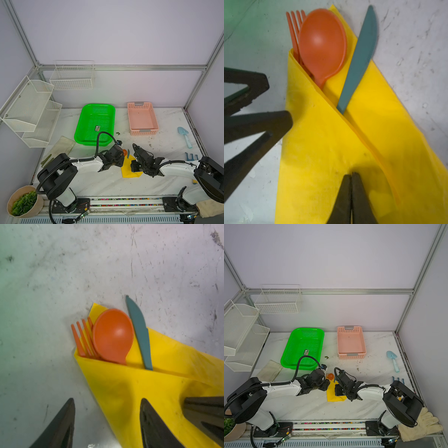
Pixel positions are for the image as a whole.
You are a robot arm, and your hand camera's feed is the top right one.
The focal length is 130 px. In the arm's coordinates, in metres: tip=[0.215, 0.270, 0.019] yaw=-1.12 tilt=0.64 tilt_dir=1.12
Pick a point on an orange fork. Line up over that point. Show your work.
Orange fork: at (294, 25)
Spot straight below the gripper: (352, 177)
Error right in the image ≈ -0.052 m
Error up in the image ≈ 0.122 m
Image right, in the arm's axes = (cos(yaw), sin(yaw)) = (cos(-1.12), sin(-1.12)) = (0.436, -0.900)
Image up, in the arm's axes = (-sin(yaw), cos(yaw)) = (0.900, 0.436)
Move = error right × image right + error up × image up = -0.052 × (0.436, -0.900) + 0.122 × (0.900, 0.436) = (0.087, 0.100) m
Goal = tip + move = (0.215, 0.270) + (0.087, 0.100) = (0.302, 0.370) m
Length of the move = √(0.087² + 0.100²) = 0.133 m
Lined up before moving (within 0.02 m)? 0.133 ≥ 0.02, so no
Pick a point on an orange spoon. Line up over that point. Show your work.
Orange spoon: at (322, 42)
Spot straight below the gripper: (352, 177)
Error right in the image ≈ -0.017 m
Error up in the image ≈ 0.096 m
Image right, in the arm's axes = (cos(yaw), sin(yaw)) = (cos(-1.12), sin(-1.12)) = (0.436, -0.900)
Image up, in the arm's axes = (-sin(yaw), cos(yaw)) = (0.900, 0.436)
Move = error right × image right + error up × image up = -0.017 × (0.436, -0.900) + 0.096 × (0.900, 0.436) = (0.079, 0.057) m
Goal = tip + move = (0.215, 0.270) + (0.079, 0.057) = (0.294, 0.327) m
Length of the move = √(0.079² + 0.057²) = 0.097 m
Lined up before moving (within 0.02 m)? 0.097 ≥ 0.02, so no
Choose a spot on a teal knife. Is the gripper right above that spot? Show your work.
Teal knife: at (359, 60)
Spot straight below the gripper: (352, 177)
Error right in the image ≈ 0.009 m
Error up in the image ≈ 0.083 m
Image right, in the arm's axes = (cos(yaw), sin(yaw)) = (cos(-1.12), sin(-1.12)) = (0.436, -0.900)
Image up, in the arm's axes = (-sin(yaw), cos(yaw)) = (0.900, 0.436)
Move = error right × image right + error up × image up = 0.009 × (0.436, -0.900) + 0.083 × (0.900, 0.436) = (0.079, 0.028) m
Goal = tip + move = (0.215, 0.270) + (0.079, 0.028) = (0.294, 0.298) m
Length of the move = √(0.079² + 0.028²) = 0.084 m
Lined up (within 0.02 m)? 0.084 ≥ 0.02, so no
